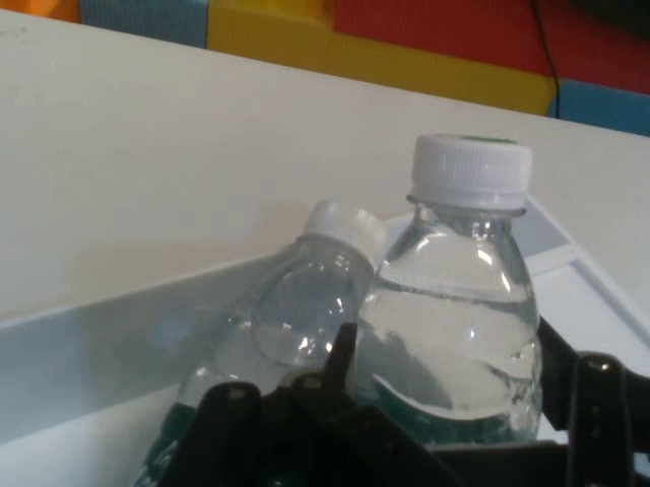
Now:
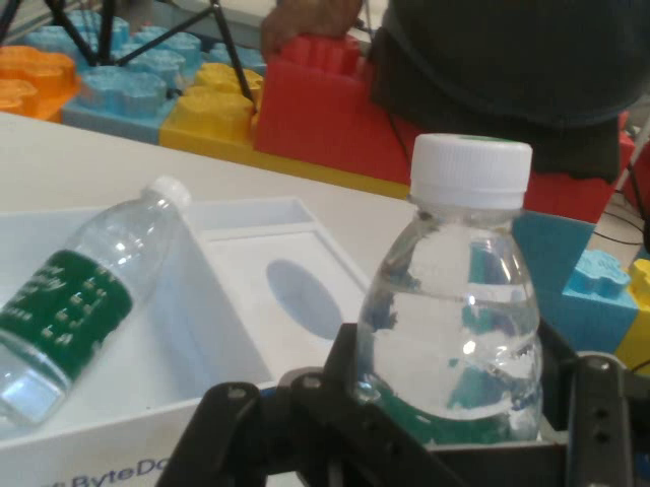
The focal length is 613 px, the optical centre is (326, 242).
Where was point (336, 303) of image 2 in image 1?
out of view
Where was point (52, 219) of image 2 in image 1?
[145, 296]
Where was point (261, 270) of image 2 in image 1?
hidden
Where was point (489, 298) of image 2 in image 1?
moved
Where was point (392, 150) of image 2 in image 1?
[524, 28]
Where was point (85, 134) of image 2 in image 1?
[130, 42]
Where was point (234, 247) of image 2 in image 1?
hidden
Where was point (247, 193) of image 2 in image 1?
[377, 134]
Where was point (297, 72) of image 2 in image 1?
out of view
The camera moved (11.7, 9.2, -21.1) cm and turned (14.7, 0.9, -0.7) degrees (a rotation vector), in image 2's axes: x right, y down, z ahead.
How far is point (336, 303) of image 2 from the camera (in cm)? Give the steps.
Match in image 1: out of view, so can't triangulate
Depth ≈ 41.9 cm
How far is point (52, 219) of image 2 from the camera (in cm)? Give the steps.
Match in image 1: (145, 296)
Lens distortion: small
Without the rotation = (145, 296) rotated by (-14.7, -0.9, 0.7) degrees = (122, 460)
Parallax in y = 460 - 219 = 241 px
Pixels from centre = 460 - 242 = 218 px
Depth = (focal length × move down - pixels from centre × move ahead) / parallax = (613 × 9.2 - 218 × (-21.1)) / 241 = (5639.6 - (-4599.8)) / 241 = 10239.4 / 241 = 42.5 cm
